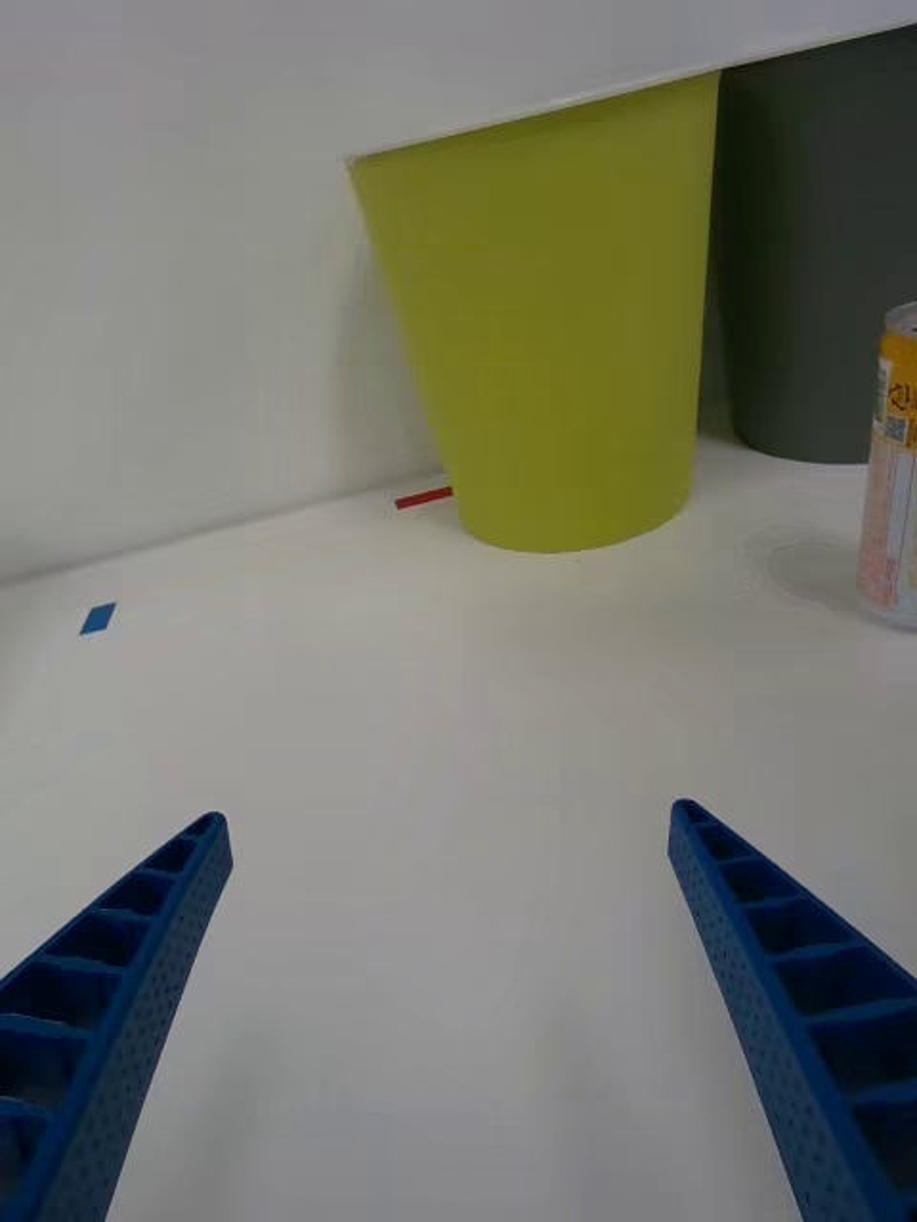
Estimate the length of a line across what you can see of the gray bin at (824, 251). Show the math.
Real size ≈ 22.6 cm
Edges: (814, 50), (814, 461)
Size in pixels = 461 - 50 = 411 px
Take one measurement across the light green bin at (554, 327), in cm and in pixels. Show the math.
Real size ≈ 23.0 cm
Edges: (532, 116), (634, 537)
Size in pixels = √((634 - 532)² + (537 - 116)²) = 433 px
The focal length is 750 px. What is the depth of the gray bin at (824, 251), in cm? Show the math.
Depth = focal length · real size / size in pixels = 750 · 22.6 / 411 = 41.2 cm
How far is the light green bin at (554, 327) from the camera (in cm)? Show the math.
Depth = focal length · real size / size in pixels = 750 · 23.0 / 433 = 39.8 cm
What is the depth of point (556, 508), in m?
0.446
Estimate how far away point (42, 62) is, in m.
0.432
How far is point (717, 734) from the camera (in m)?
0.298
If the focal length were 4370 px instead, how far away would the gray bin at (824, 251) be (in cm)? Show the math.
Depth = focal length · real size / size in pixels = 4370 · 22.6 / 411 = 240.3 cm
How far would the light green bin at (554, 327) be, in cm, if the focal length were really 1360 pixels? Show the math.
Depth = focal length · real size / size in pixels = 1360 · 23.0 / 433 = 72.2 cm
